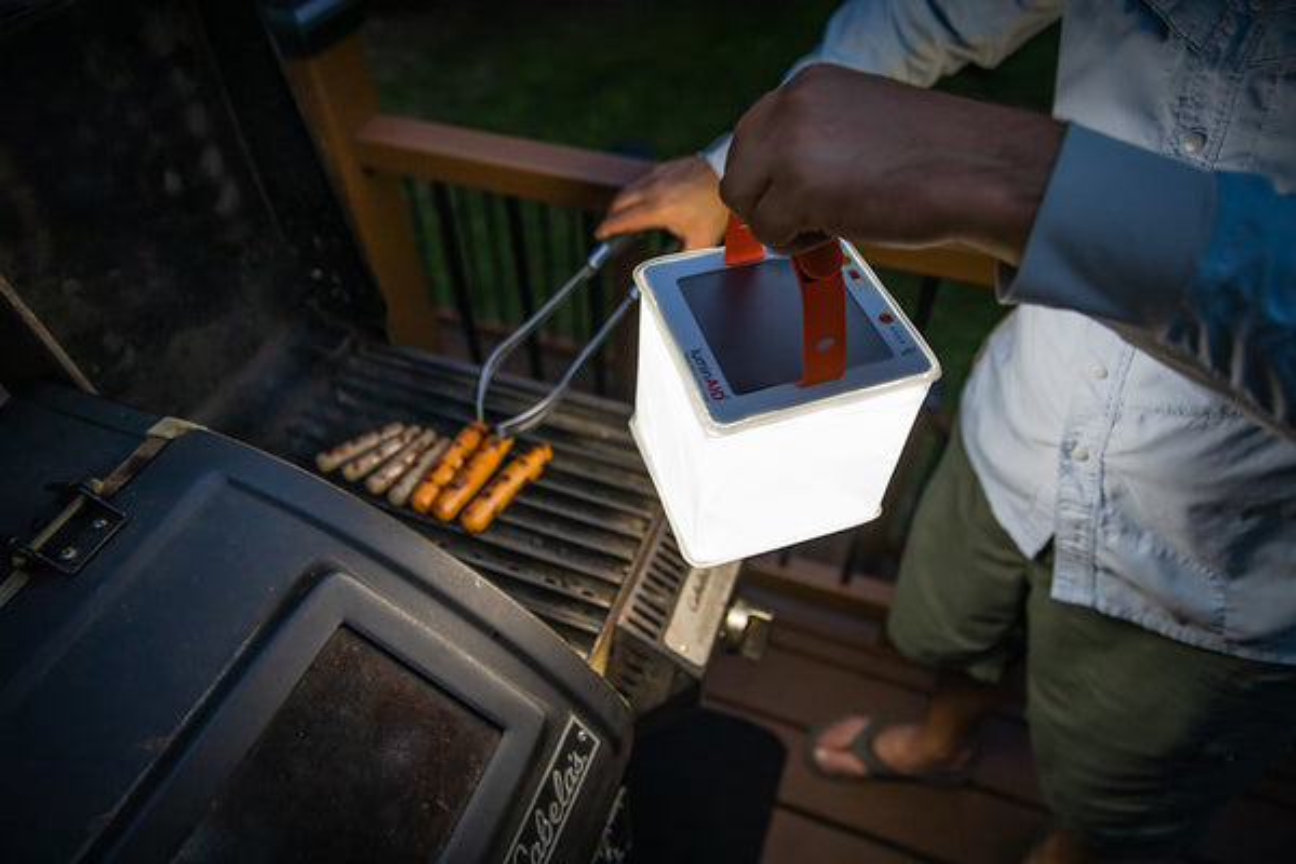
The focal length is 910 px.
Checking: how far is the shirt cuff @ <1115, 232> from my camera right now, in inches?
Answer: 20.0 in.
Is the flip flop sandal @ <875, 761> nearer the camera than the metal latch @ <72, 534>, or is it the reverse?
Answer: The metal latch.
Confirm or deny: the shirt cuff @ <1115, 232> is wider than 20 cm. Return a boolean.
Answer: False
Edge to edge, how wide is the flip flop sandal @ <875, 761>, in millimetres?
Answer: 87 mm.
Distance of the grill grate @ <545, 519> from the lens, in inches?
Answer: 34.8 in.
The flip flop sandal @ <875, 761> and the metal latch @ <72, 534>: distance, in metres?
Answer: 1.096 m.
